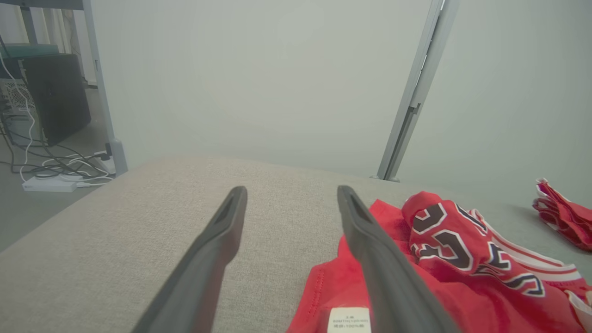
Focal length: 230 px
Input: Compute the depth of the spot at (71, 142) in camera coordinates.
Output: It's 51.5 inches away.
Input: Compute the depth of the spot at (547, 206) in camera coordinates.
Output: It's 15.9 inches away.
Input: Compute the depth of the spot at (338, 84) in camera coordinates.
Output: It's 27.4 inches away.
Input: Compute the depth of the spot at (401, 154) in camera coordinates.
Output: It's 31.1 inches away.
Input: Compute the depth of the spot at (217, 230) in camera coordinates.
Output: It's 3.0 inches away.
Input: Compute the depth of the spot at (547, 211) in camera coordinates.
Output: It's 15.7 inches away.
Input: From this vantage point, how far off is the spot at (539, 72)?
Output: It's about 25.4 inches away.
